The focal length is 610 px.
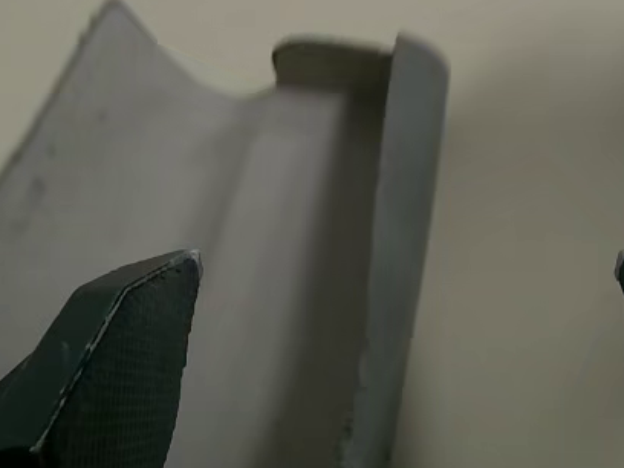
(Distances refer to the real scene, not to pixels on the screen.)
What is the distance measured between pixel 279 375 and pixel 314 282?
2.8cm

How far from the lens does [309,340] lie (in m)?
0.158

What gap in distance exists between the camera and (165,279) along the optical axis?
0.090 m

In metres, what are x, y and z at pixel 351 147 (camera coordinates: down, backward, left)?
(-0.028, -0.194, -0.013)

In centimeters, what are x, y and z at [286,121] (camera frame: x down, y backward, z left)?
(-3.8, -20.5, 0.8)

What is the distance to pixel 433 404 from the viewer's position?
139 millimetres

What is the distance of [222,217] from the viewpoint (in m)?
0.188

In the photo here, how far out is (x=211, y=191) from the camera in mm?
194

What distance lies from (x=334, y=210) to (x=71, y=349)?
0.120m

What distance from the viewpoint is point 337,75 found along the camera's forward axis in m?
0.206

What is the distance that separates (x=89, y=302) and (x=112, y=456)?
0.060ft

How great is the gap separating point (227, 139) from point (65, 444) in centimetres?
15.2

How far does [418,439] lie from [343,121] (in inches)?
4.19

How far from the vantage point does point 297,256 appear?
175 mm

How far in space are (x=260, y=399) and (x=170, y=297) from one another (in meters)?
0.066

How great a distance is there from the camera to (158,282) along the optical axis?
3.43 inches

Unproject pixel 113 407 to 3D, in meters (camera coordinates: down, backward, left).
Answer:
(0.020, -0.071, 0.022)

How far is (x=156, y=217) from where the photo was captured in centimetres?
19.2
